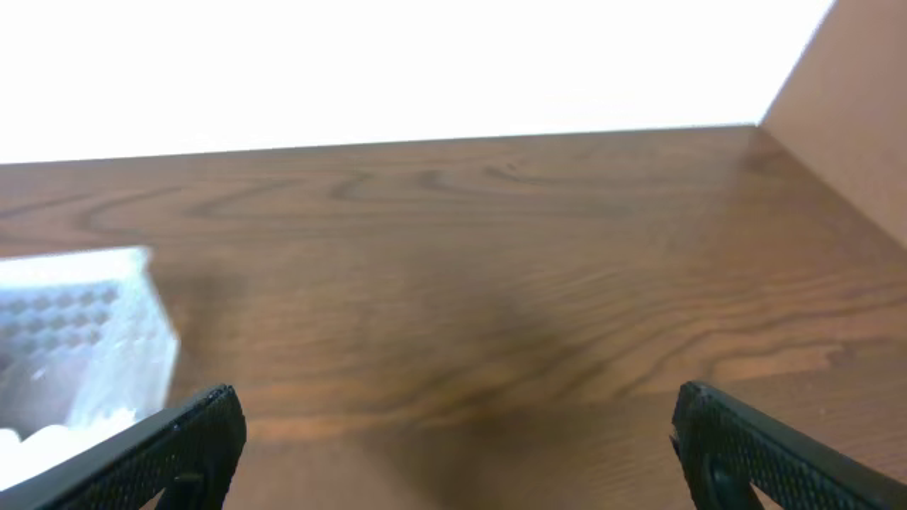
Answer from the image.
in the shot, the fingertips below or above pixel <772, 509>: Above
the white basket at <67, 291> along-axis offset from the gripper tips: 18.2 cm
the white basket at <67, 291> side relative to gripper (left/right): Left
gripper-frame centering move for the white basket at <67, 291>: Left: 24.7 cm, then down: 7.3 cm
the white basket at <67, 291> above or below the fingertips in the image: Above
